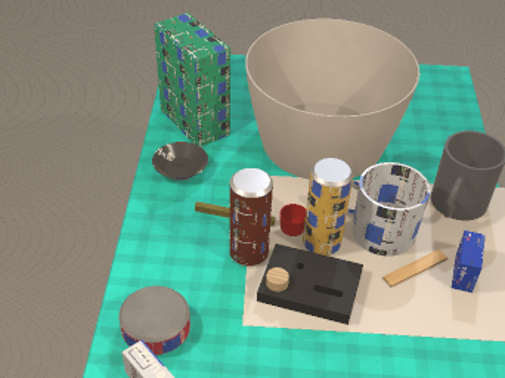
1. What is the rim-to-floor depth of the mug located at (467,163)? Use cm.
8.9
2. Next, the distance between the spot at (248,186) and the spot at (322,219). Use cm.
11.4
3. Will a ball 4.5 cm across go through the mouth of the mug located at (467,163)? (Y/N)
Y.
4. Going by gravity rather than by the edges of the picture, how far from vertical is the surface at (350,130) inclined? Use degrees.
9
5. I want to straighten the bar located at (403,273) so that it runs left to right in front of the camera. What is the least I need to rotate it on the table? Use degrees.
32
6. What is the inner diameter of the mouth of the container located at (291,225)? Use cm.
3.7
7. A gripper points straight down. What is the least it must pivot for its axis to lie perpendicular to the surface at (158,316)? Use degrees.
0
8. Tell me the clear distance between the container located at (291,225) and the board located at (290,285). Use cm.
3.4
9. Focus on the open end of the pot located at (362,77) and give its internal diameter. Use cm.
24.4
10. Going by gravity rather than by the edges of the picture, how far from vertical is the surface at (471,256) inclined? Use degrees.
90
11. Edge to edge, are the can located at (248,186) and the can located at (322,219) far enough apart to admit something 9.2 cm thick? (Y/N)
N.
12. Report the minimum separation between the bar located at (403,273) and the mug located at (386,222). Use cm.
2.1
